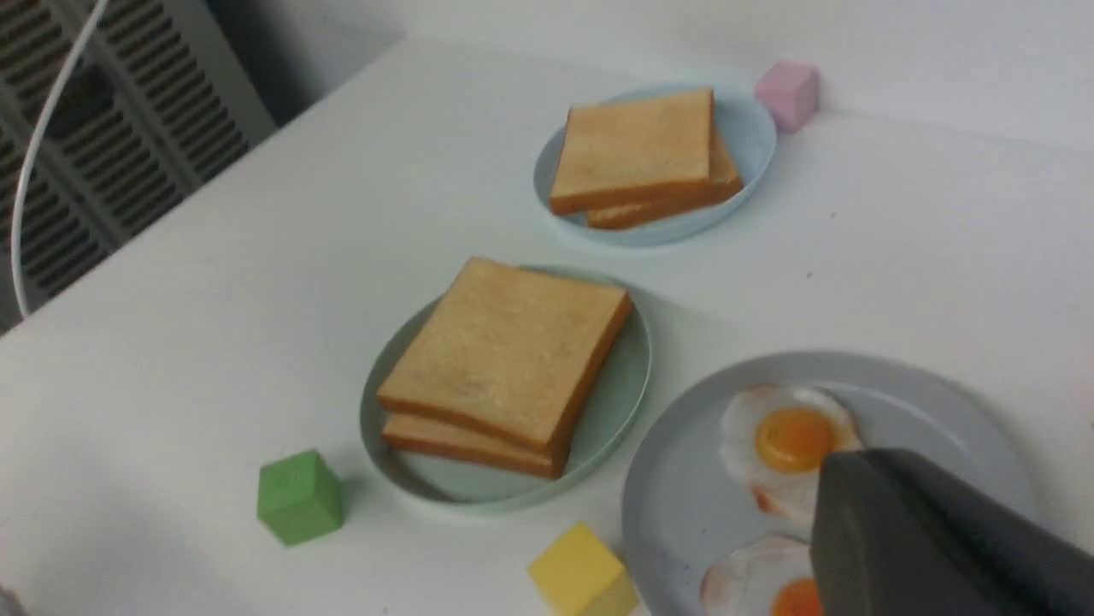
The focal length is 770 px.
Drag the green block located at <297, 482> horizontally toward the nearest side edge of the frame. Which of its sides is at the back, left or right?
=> Right.
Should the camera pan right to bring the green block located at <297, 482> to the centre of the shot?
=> No.
